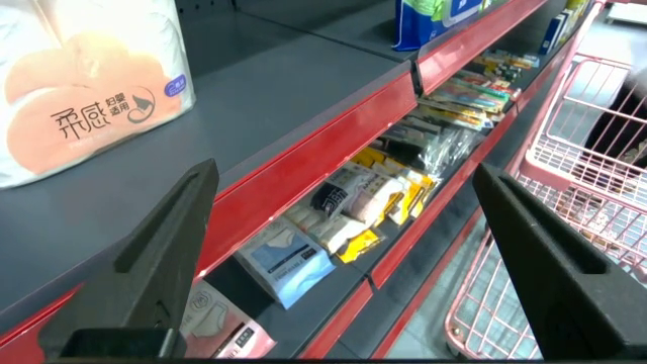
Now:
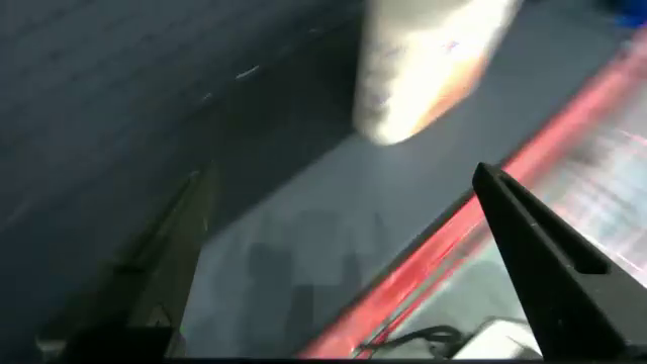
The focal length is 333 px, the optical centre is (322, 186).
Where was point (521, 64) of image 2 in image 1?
[256, 83]
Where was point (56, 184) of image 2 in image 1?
out of view
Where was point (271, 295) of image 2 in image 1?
out of view
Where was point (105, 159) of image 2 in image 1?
out of view
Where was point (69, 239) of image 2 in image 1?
out of view
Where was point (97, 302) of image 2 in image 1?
on the gripper
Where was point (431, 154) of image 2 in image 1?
[57, 188]
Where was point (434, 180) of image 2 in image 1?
[32, 226]
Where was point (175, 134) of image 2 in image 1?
out of view
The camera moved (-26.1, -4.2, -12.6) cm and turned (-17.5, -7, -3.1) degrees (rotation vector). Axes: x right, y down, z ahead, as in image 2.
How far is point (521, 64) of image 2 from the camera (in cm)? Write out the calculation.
Match in image 1: (256, 83)
Lens distortion: small
Without the rotation = (256, 83) rotated by (17.5, 7, 3.1) degrees = (300, -44)
Disparity in x = 300 − 521 = -221 px
Pixels from centre = 300 − 322 = -22 px
Depth = (focal length × move right − pixels from centre × move ahead) / disparity = (333 × (-26.1) − (-22) × (-12.6)) / (-221) = (-8691.3 − 277.2) / (-221) = -8968.5 / (-221) = 40.6 cm
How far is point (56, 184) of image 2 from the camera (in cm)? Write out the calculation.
Match in image 1: out of view, so can't triangulate
Estimated depth ≈ 35.9 cm
